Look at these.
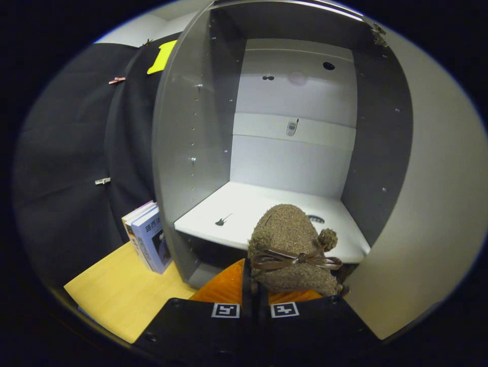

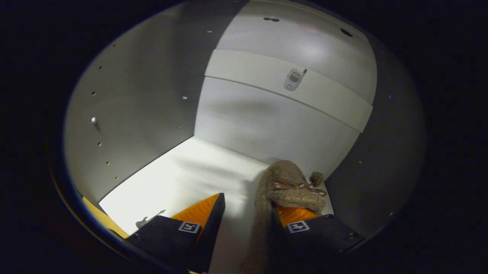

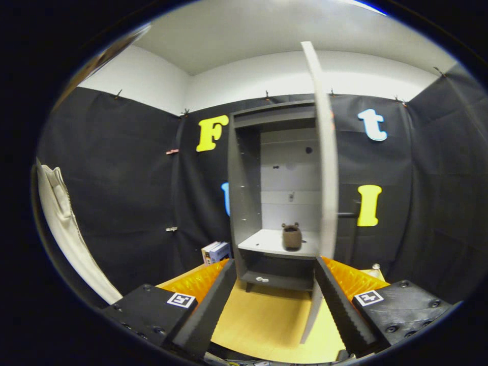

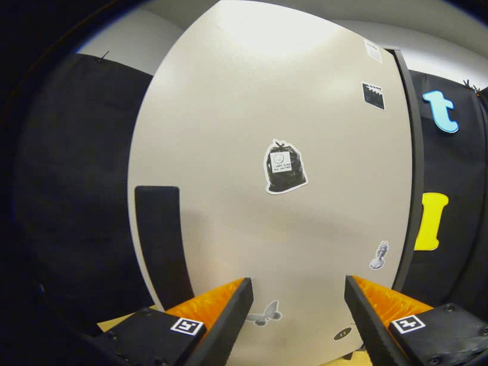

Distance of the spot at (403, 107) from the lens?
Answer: approximately 21.4cm
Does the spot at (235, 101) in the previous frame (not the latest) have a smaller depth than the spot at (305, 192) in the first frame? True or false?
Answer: false
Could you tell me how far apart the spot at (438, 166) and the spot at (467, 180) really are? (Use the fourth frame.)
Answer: approximately 18.8cm
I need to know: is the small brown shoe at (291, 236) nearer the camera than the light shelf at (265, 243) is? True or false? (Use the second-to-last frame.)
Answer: true
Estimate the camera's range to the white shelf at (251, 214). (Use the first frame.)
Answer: approximately 31.7cm
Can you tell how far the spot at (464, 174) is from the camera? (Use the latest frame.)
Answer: approximately 43.7cm
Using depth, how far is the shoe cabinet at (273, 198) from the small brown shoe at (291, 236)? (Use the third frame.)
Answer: approximately 34.1cm
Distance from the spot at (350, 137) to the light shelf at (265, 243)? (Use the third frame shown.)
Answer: approximately 88.0cm
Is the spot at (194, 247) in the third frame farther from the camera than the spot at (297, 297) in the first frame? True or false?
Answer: true
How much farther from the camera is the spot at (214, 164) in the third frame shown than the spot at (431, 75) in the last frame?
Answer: 72.8cm
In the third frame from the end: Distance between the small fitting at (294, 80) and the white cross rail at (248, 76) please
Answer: approximately 7.8cm
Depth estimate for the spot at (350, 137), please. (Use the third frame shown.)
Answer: approximately 86.0cm
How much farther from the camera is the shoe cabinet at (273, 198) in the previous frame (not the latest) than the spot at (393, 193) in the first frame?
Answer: 69.5cm
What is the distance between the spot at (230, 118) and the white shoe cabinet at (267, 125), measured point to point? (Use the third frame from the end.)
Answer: approximately 7.2cm
